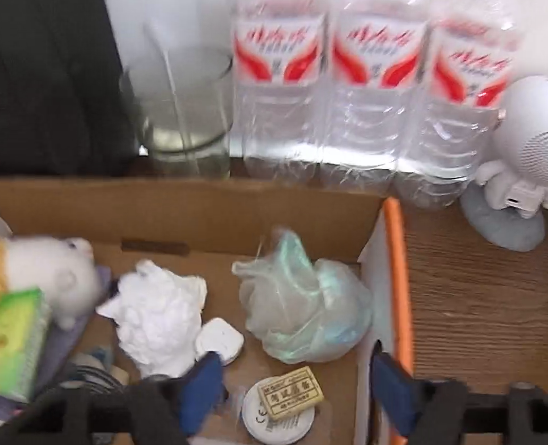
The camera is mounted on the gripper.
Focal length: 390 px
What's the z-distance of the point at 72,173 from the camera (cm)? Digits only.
26.5
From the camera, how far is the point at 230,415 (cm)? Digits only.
20.4
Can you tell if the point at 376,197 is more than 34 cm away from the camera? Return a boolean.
false
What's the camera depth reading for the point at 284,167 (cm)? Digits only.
30.3
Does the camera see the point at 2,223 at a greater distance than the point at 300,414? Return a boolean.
true
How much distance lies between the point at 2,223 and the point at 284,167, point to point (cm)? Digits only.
25.0
